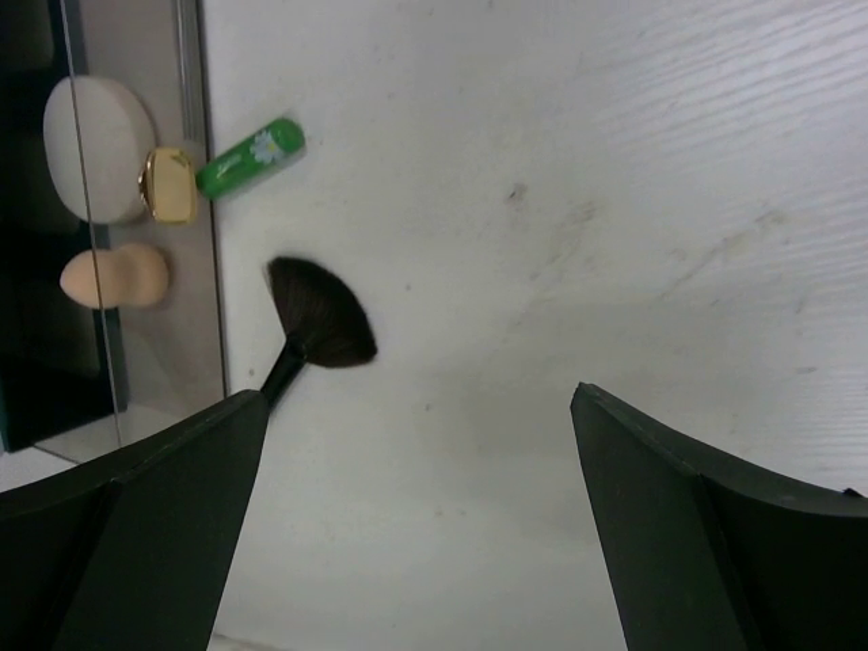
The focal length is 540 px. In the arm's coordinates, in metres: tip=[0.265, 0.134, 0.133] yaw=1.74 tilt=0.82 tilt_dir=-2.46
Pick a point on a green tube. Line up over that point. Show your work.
Green tube: at (266, 148)
Where the gripper would land: (538, 332)
Offset right in the picture ≈ -0.136 m
Offset up in the picture ≈ 0.089 m
Picture right, in the arm's axes = (cos(yaw), sin(yaw)) = (cos(1.74), sin(1.74)) = (-0.168, 0.986)
Picture up, in the arm's axes = (-sin(yaw), cos(yaw)) = (-0.986, -0.168)
Move = offset right × picture right + offset up × picture up = -0.136 × (-0.168, 0.986) + 0.089 × (-0.986, -0.168) = (-0.065, -0.149) m
Target = tip + move = (0.265, 0.134) + (-0.065, -0.149) = (0.200, -0.015) m
Distance to move = √((-0.065)² + (-0.149)²) = 0.163 m
Lined up before moving (within 0.02 m)? 0.163 ≥ 0.02, so no
